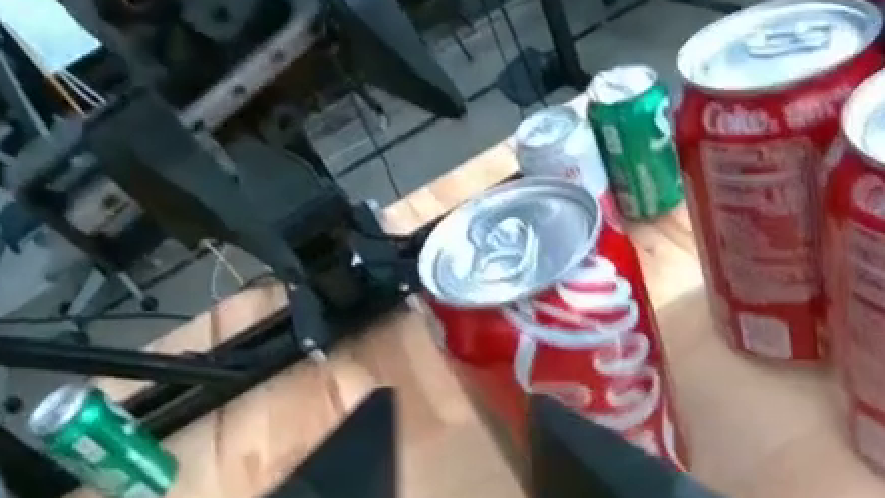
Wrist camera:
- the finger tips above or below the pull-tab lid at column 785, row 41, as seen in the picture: below
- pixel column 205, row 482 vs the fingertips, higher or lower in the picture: lower
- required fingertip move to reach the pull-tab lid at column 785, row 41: 102 mm right; 61 mm up; 118 mm forward
